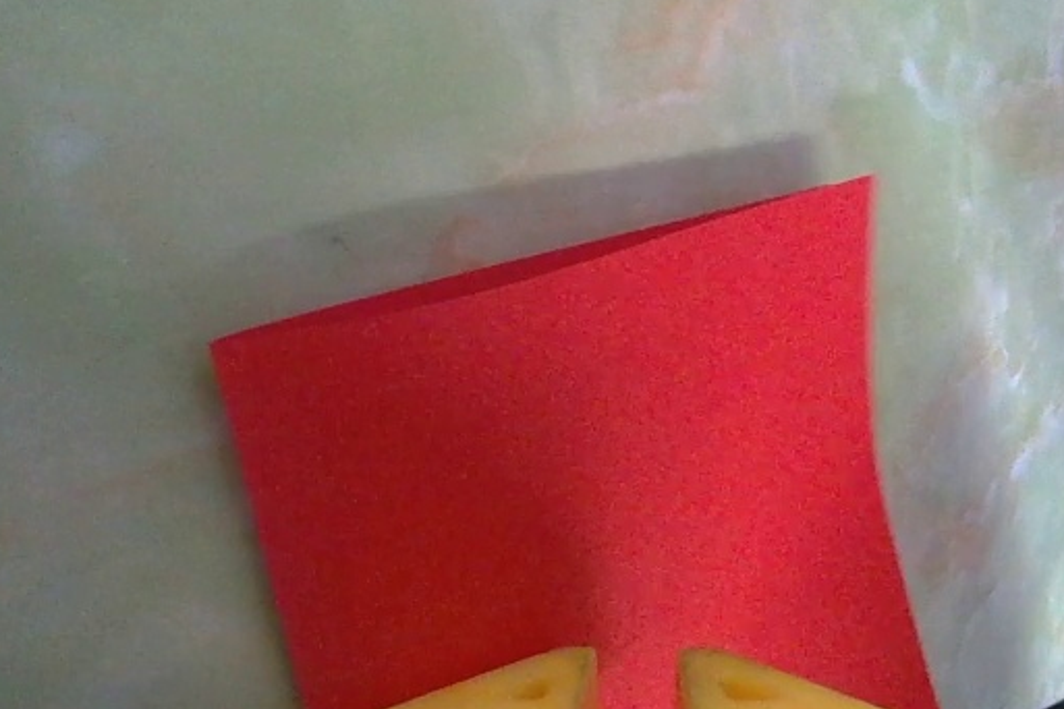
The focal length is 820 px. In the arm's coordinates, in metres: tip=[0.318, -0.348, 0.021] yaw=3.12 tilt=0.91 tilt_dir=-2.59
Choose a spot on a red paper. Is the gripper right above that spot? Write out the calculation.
Red paper: at (604, 444)
Going straight down, the gripper lands at: (604, 627)
Gap right in the image: about -0.001 m
Gap up in the image: about 0.022 m
Image right, in the arm's axes = (cos(yaw), sin(yaw)) = (cos(3.12), sin(3.12)) = (-1.000, 0.022)
Image up, in the arm's axes = (-sin(yaw), cos(yaw)) = (-0.022, -1.000)
Move = gap right * image right + gap up * image up = -0.001 * (-1.000, 0.022) + 0.022 * (-0.022, -1.000) = (0.001, -0.022) m
Goal = tip + move = (0.318, -0.348) + (0.001, -0.022) = (0.319, -0.370) m
Distance to move = sqrt(0.001^2 + (-0.022)^2) = 0.022 m
Lined up (within 0.02 m)? 0.022 >= 0.02, so no
